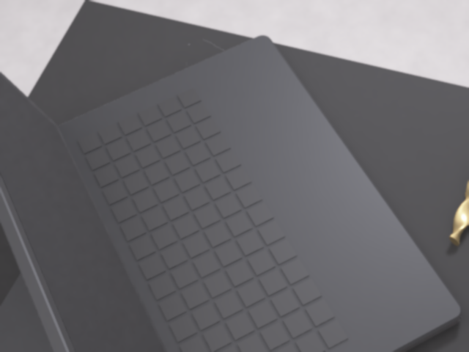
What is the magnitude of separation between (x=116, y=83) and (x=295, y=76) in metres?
0.165

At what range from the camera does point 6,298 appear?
65.5cm

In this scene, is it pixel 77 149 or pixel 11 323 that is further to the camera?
pixel 77 149

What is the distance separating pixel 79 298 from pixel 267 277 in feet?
0.612

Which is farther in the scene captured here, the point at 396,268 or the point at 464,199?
the point at 464,199

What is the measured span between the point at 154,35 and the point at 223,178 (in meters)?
0.184

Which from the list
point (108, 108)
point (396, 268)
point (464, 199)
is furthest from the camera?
point (108, 108)

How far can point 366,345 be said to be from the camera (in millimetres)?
599

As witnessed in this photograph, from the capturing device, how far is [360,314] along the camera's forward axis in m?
0.612

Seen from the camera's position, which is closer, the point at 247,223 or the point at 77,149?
the point at 247,223

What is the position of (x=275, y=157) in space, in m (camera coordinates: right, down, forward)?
(0.034, -0.016, 0.688)

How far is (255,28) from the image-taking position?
1.746m

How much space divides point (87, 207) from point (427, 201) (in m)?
0.272

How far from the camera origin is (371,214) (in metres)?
0.654

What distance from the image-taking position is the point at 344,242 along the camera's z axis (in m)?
0.643

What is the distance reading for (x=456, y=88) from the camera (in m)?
0.727

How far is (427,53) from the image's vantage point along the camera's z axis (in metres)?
1.676

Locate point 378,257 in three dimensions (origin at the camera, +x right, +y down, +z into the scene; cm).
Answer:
(11.0, 6.2, 63.5)

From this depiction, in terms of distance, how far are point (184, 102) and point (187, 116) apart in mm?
16

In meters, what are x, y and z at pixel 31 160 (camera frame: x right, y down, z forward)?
(-0.140, -0.011, 0.570)

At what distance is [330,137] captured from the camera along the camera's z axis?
69.4cm

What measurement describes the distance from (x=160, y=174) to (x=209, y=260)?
0.091 meters

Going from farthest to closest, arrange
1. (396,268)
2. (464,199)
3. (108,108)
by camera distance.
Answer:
(108,108)
(464,199)
(396,268)
